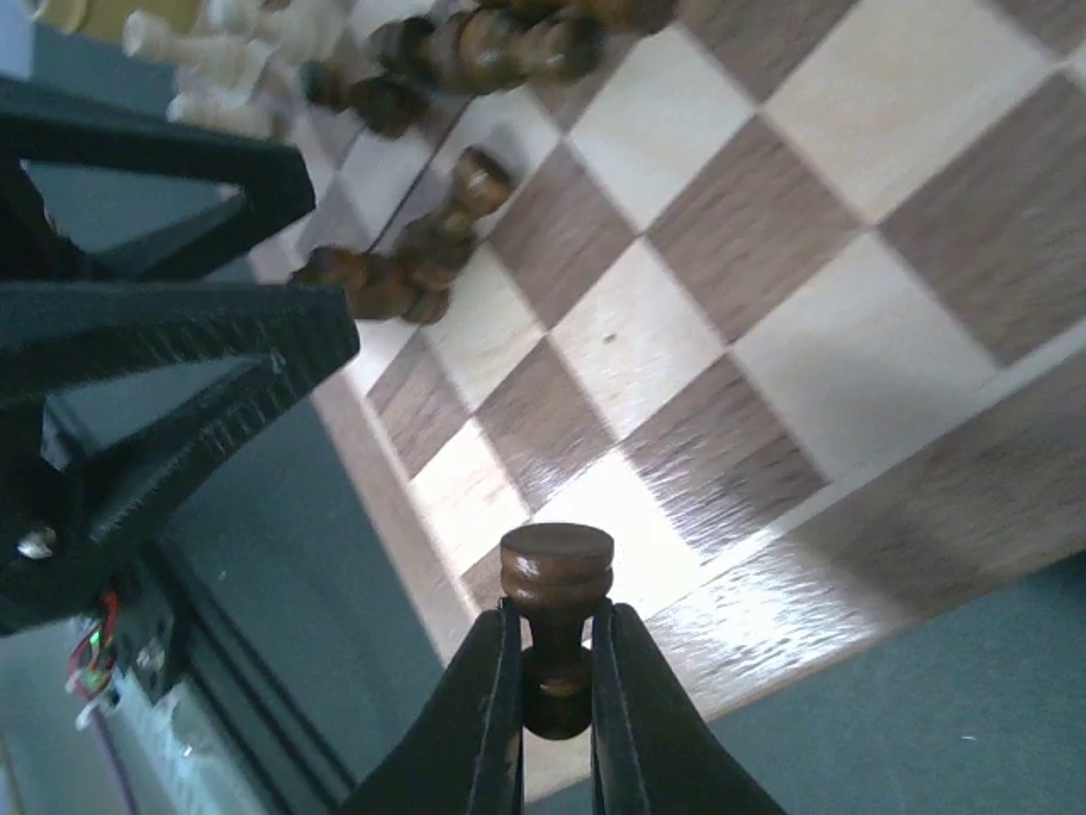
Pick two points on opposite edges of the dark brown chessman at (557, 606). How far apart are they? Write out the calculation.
Actual size: about 3.0 cm
Edge pixels: (557, 523), (557, 739)
Size in the image = 739 - 523 = 216 px
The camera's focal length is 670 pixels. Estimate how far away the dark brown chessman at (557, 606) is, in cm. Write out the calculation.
Depth = focal length * actual size / size in the image = 670 * 3.0 / 216 = 9.3 cm
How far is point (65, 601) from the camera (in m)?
0.120
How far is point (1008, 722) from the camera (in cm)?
11.9
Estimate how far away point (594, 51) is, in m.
0.131
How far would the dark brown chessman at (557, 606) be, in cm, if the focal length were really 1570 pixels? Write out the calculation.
Depth = focal length * actual size / size in the image = 1570 * 3.0 / 216 = 21.8 cm
